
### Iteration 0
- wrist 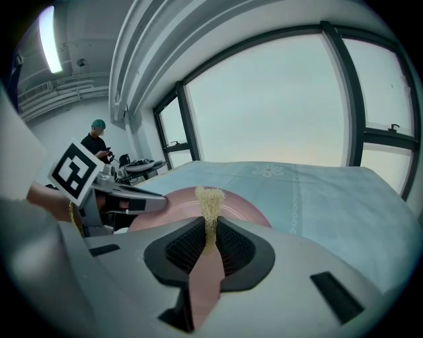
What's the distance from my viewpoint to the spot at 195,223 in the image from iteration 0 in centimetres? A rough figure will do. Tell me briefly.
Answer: 9 cm from the camera.

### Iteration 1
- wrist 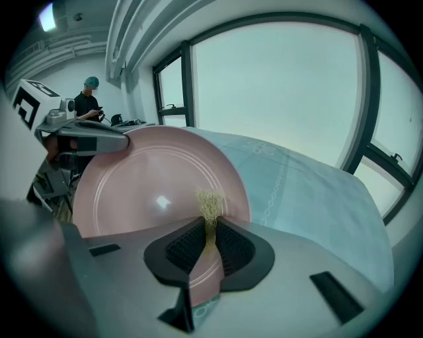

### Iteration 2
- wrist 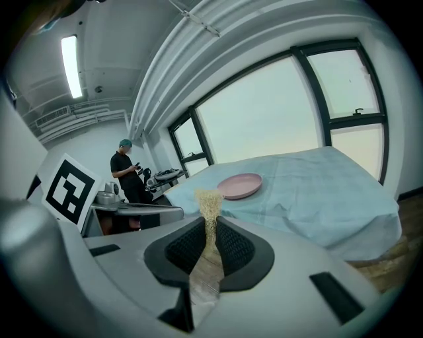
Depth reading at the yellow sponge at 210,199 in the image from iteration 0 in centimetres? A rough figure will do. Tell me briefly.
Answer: 11 cm.
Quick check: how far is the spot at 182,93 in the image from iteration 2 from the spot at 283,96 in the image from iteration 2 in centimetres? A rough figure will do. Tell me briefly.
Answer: Roughly 133 cm in a straight line.
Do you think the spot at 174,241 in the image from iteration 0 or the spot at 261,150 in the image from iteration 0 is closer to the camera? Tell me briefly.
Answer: The spot at 174,241 in the image from iteration 0, I think.
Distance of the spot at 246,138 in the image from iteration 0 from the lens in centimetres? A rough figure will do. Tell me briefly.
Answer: 92 cm from the camera.
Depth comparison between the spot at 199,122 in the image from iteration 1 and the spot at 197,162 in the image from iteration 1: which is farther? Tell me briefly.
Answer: The spot at 199,122 in the image from iteration 1.
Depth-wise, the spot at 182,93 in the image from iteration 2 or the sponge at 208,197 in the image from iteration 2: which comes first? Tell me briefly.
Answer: Closer: the sponge at 208,197 in the image from iteration 2
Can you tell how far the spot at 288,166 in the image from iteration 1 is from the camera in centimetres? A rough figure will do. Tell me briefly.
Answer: I'd estimate 31 cm.
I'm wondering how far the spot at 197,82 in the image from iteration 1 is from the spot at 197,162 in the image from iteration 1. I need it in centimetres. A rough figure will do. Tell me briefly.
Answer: About 131 cm.
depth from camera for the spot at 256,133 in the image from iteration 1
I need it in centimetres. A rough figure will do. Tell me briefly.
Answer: I'd estimate 84 cm.
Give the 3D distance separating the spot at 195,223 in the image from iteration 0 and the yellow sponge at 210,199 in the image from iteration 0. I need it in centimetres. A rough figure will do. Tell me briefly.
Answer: Roughly 3 cm.
